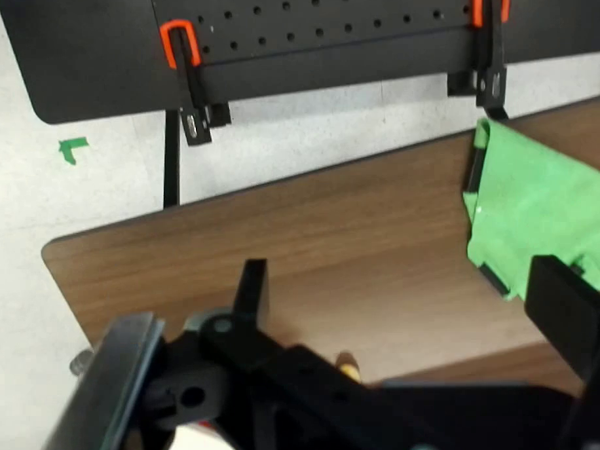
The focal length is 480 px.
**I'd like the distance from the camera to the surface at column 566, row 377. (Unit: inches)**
22.5 in.

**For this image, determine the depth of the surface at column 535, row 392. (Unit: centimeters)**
It's about 9.2 cm away.

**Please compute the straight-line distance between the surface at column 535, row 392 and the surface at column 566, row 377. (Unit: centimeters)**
The distance is about 57.6 cm.

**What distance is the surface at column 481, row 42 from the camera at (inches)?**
About 15.6 in.

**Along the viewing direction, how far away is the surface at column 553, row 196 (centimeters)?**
Estimated at 46.6 cm.

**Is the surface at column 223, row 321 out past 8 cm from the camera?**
yes

